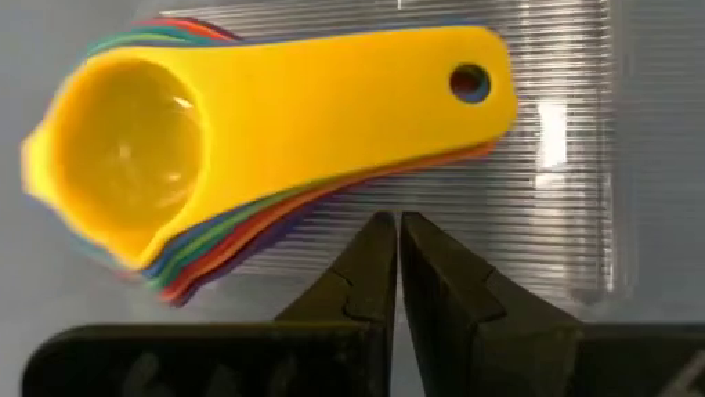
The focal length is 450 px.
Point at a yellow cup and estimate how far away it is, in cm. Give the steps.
Location: (184, 132)
Endpoints: (31, 193), (484, 28)
Span in pixels = √((484 - 31)² + (193 - 28)²) = 482 px
Physical span ≈ 13.3 cm
Depth = focal length × physical span / span in pixels = 450 × 13.3 / 482 = 12.4 cm
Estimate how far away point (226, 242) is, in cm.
11.7
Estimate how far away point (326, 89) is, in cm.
10.8
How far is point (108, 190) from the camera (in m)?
0.126
